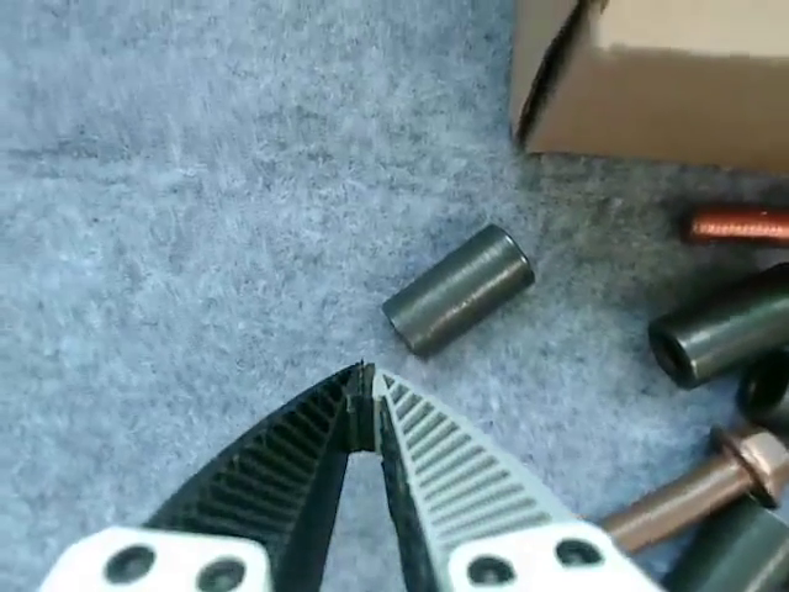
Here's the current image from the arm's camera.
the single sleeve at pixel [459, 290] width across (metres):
0.016
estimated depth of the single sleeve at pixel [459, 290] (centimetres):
12.5
